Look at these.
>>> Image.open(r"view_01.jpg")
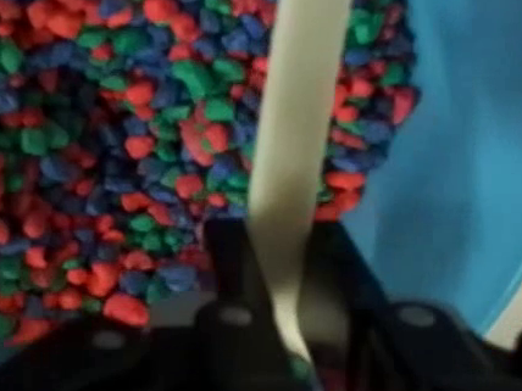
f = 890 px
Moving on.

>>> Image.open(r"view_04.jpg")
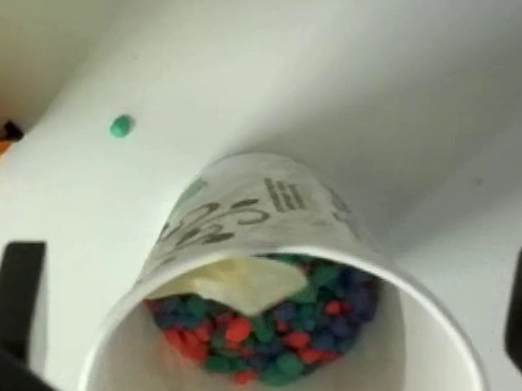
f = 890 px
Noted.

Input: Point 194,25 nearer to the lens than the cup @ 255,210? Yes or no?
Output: no
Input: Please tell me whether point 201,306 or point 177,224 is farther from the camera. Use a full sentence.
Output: Of point 201,306 and point 177,224, the one with the larger depth is point 201,306.
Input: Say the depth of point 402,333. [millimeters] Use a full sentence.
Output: The estimated depth of point 402,333 from the camera is 248 mm.
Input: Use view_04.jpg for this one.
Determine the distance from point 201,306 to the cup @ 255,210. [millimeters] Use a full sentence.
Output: The segment joining point 201,306 and the cup @ 255,210 has a length of 64 mm.
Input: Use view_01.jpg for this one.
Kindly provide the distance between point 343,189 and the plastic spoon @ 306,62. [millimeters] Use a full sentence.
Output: The distance separating point 343,189 and the plastic spoon @ 306,62 is roughly 96 mm.
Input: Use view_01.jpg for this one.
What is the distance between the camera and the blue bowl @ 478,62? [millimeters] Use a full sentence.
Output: The range from the camera to the blue bowl @ 478,62 is 209 mm.
